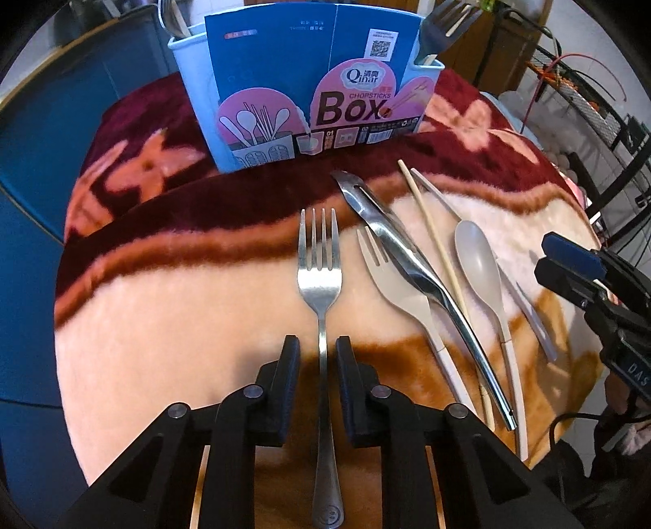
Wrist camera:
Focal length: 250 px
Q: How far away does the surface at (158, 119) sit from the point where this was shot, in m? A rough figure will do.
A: 0.20
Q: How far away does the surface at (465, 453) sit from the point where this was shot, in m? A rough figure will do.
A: 0.05
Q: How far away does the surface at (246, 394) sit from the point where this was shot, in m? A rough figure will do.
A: 0.08
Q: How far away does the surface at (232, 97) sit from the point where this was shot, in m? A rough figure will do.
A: 0.11
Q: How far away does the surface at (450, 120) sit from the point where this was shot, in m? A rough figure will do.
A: 0.23
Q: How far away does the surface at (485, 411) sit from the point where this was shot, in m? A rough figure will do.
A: 0.11
